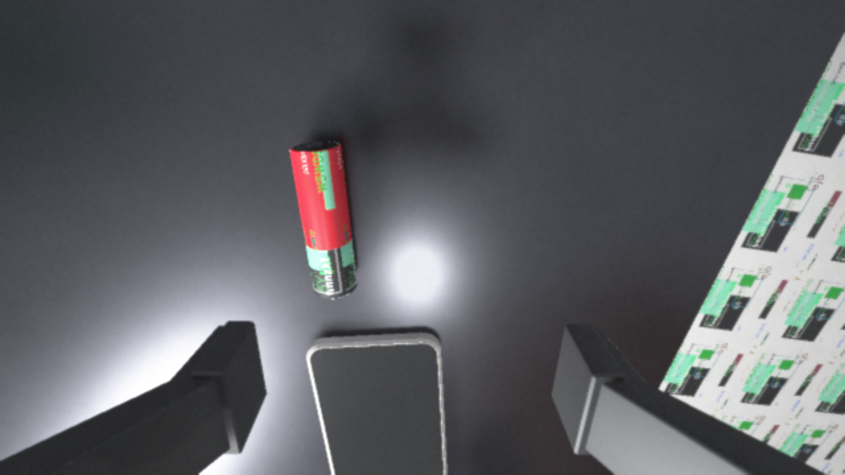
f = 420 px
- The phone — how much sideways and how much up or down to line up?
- 2.0 centimeters left, then 12.2 centimeters down
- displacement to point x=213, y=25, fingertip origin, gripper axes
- 7.9 centimeters left, then 7.3 centimeters up, then 11.3 centimeters forward
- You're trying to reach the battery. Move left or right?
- left
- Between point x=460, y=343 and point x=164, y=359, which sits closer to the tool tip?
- point x=460, y=343
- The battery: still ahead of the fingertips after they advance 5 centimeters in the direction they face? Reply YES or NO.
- YES
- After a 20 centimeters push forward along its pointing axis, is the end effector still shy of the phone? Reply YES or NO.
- NO
